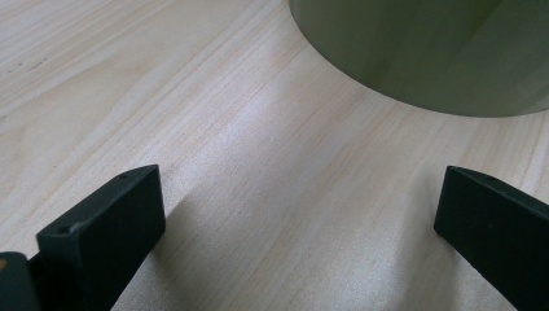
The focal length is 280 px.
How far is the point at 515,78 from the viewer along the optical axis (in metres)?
0.10

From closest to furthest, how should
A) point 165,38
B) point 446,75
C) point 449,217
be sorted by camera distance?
point 449,217 → point 446,75 → point 165,38

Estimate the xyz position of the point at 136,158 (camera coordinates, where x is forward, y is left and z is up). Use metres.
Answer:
(0.110, 0.054, -0.001)

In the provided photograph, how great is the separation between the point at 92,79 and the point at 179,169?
0.212 ft

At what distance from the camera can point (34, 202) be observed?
0.10m

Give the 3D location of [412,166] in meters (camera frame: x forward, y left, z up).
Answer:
(0.109, -0.054, -0.004)

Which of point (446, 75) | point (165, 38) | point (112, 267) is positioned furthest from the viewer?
point (165, 38)

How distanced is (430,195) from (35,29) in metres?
0.20

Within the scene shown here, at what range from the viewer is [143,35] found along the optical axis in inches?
5.55

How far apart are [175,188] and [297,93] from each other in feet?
0.21

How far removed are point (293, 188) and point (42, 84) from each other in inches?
4.85

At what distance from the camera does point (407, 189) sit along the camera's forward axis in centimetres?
10.5

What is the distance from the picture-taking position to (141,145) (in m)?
0.11

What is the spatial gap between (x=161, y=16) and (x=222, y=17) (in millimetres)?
32

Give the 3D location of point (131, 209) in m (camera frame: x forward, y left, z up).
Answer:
(0.068, 0.035, -0.013)

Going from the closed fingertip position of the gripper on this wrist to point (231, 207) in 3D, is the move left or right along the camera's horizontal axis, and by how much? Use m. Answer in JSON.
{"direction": "left", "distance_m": 0.025}

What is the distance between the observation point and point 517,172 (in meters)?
0.11

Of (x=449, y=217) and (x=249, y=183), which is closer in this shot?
(x=449, y=217)

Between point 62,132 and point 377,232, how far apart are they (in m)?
0.13

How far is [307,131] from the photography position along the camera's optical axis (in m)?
0.12

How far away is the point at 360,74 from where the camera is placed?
4.86 inches

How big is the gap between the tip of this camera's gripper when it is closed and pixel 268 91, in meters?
0.04

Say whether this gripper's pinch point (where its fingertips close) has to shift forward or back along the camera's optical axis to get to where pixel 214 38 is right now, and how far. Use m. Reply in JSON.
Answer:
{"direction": "forward", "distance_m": 0.027}

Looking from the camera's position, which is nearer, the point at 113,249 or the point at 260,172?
the point at 113,249

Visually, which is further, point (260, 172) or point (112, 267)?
point (260, 172)

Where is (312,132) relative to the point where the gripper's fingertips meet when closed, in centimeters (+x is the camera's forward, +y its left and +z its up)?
(0.2, -0.6, 1.7)

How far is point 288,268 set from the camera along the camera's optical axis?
93 millimetres
